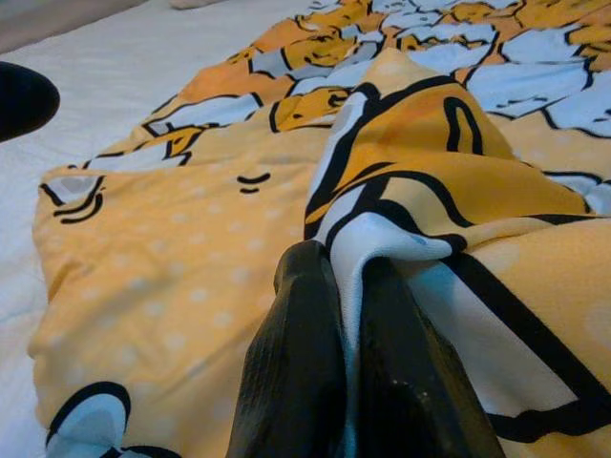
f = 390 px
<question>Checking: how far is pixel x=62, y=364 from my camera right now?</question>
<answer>0.210 m.</answer>
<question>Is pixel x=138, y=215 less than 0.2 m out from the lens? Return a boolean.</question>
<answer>False</answer>
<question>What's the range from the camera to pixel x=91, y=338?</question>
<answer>Maybe 0.217 m.</answer>
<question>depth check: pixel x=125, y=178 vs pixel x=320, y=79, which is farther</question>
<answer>The more distant is pixel x=320, y=79.</answer>
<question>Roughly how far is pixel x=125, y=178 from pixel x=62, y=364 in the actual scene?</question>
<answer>~0.178 m</answer>
